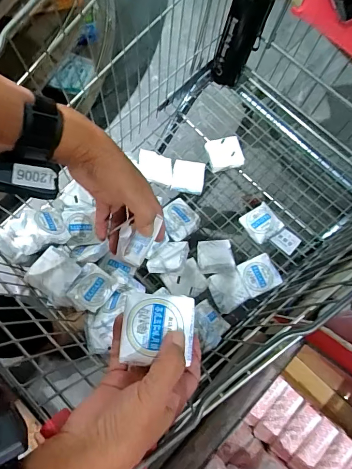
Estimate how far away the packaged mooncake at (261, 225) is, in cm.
70.4
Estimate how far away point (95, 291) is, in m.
0.583
